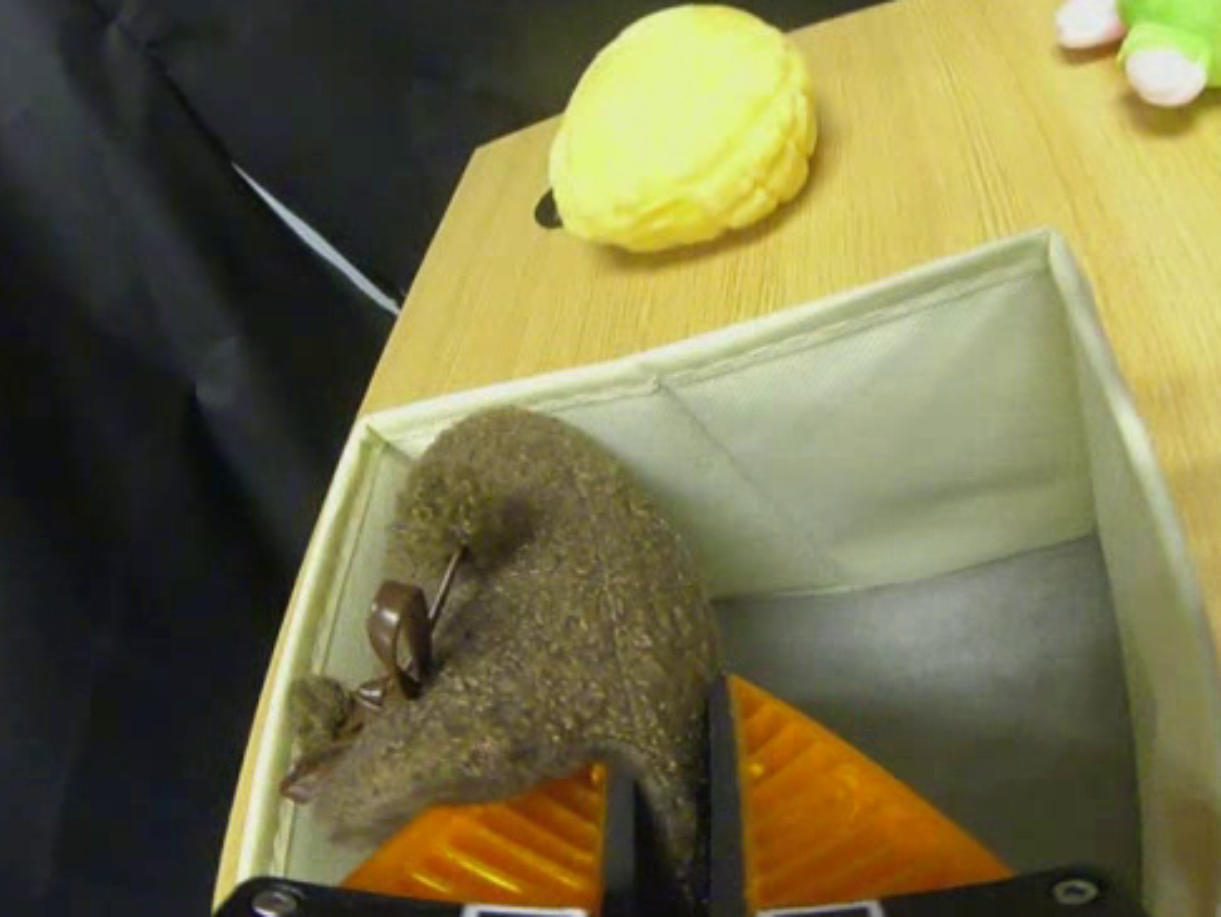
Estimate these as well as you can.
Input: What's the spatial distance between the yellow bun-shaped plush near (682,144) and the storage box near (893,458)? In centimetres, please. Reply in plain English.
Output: Between the yellow bun-shaped plush near (682,144) and the storage box near (893,458), the distance is 25.9cm.
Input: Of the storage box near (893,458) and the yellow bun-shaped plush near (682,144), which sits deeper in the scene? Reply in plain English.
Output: Of the storage box near (893,458) and the yellow bun-shaped plush near (682,144), the camera is farther from the yellow bun-shaped plush.
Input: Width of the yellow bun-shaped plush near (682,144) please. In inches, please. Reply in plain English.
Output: To fit around the yellow bun-shaped plush near (682,144), the fingers should spread 5.5in.
